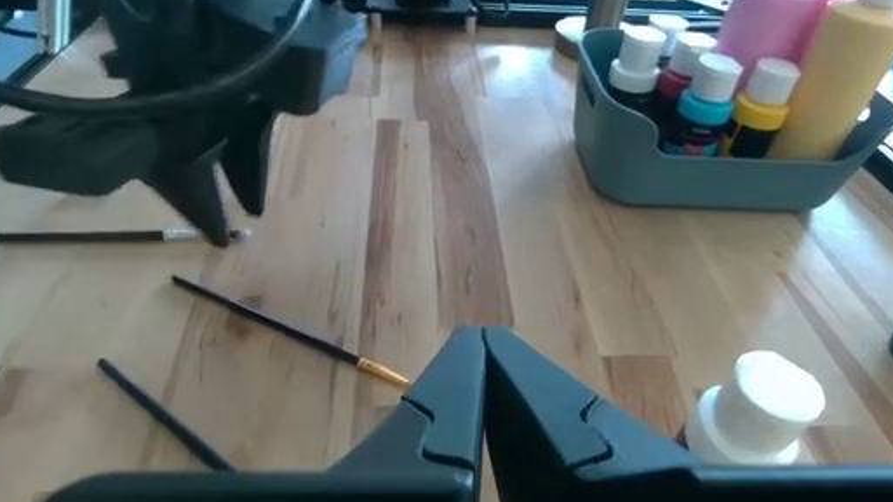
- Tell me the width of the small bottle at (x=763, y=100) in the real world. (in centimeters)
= 3.3
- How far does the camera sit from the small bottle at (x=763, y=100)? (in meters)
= 0.366
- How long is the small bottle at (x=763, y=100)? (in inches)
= 2.5
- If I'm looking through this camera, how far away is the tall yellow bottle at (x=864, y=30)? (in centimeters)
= 33.0
